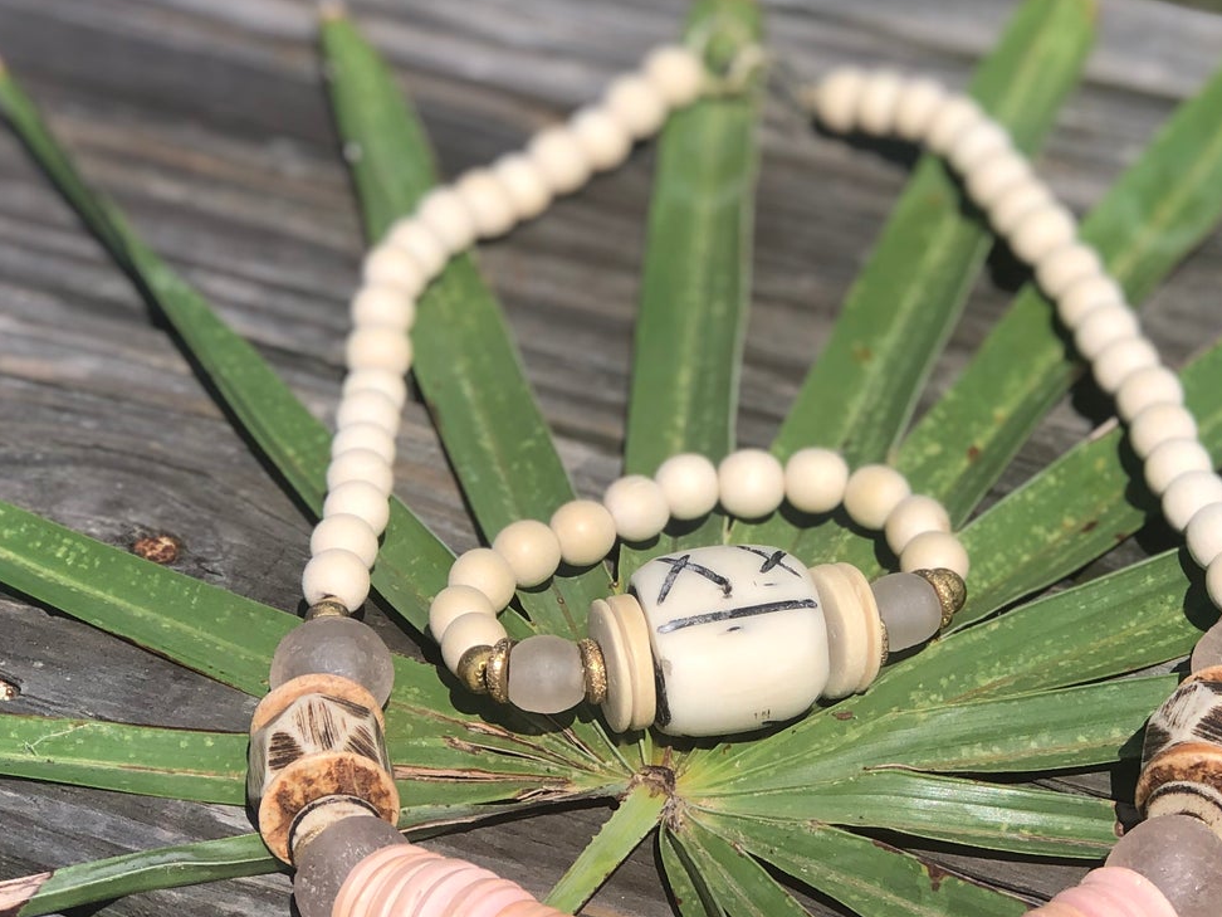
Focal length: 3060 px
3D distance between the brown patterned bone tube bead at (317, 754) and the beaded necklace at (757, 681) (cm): 7.3
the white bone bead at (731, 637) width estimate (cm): 3.0
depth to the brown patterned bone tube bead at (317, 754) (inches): 19.5
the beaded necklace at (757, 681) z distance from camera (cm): 50.1
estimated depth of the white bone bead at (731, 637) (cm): 50.1
